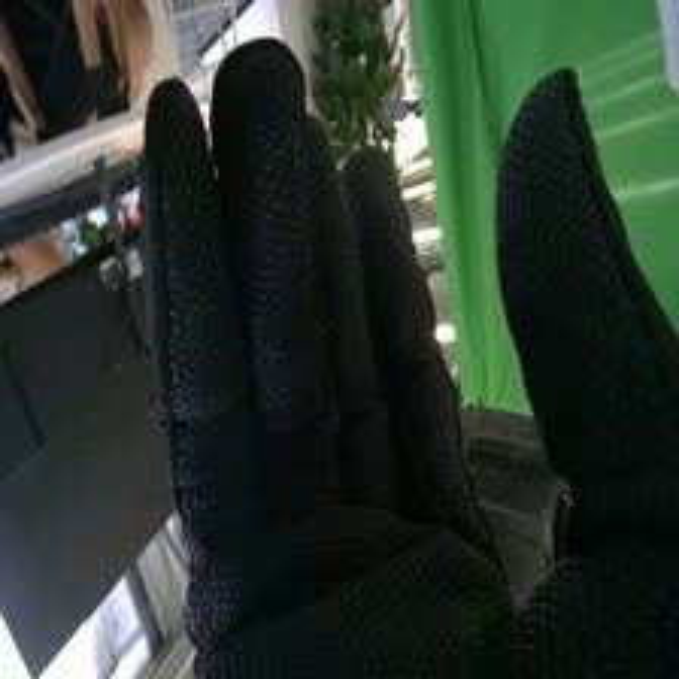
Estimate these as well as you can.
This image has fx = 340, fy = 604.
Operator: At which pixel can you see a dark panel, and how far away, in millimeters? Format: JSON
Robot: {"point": [68, 425], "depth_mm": 569}
